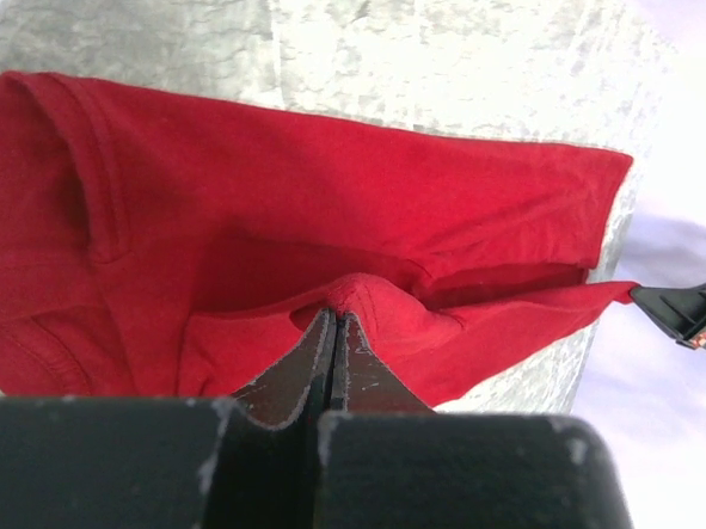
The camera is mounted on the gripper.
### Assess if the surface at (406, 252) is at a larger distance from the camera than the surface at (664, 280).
No

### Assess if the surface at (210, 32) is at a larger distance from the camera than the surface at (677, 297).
No

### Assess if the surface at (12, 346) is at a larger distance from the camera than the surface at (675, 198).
No

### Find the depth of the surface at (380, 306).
Looks like 268 millimetres.

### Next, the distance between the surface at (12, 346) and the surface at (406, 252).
It comes to 222 millimetres.

